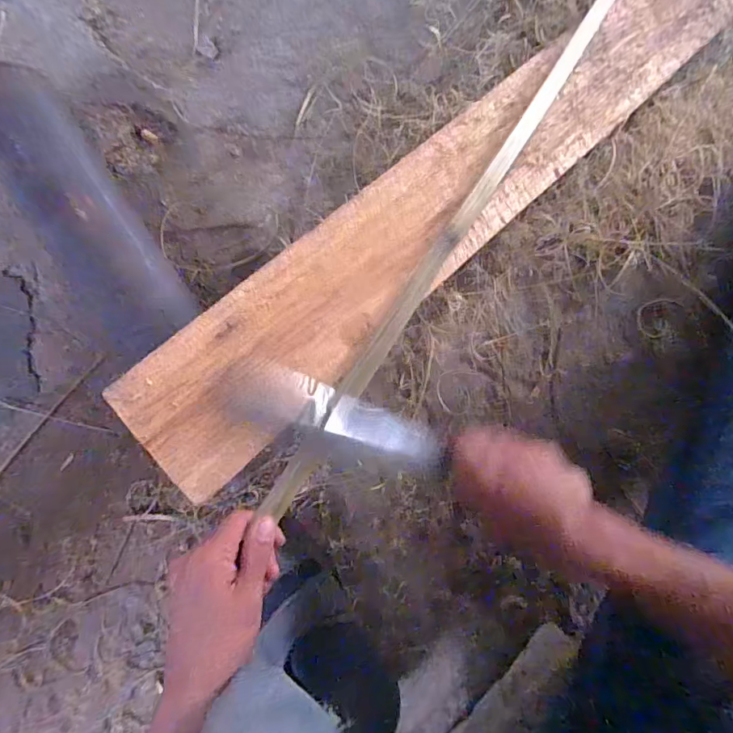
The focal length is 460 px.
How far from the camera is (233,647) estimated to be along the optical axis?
32.2 centimetres

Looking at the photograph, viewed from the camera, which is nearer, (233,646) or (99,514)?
(233,646)

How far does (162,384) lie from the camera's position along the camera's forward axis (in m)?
0.365

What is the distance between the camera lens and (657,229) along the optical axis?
0.531 meters

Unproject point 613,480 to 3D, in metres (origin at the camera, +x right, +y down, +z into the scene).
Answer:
(0.287, 0.131, 0.519)

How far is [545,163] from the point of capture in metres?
0.460

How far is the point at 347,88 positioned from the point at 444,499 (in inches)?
18.75

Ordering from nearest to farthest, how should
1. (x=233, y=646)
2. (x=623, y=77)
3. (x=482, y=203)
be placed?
(x=233, y=646)
(x=482, y=203)
(x=623, y=77)

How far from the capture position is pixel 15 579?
18.09 inches

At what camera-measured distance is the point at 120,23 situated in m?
0.517

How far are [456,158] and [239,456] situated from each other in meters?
0.339

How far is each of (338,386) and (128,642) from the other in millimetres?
334

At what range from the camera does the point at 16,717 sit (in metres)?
0.453

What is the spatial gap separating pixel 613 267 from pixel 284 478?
0.434 metres

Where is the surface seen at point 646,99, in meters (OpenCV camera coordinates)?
(0.310, -0.294, 0.491)

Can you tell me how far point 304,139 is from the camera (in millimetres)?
517

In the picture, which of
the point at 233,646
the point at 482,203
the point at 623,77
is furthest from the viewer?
the point at 623,77

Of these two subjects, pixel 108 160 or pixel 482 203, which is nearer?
pixel 482 203

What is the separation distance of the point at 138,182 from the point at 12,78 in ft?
0.397

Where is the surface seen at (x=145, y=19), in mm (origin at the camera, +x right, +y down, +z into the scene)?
(-242, -382, 522)

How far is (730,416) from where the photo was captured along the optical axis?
45.9 cm

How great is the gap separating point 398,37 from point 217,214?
0.294 m

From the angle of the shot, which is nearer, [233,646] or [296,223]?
[233,646]
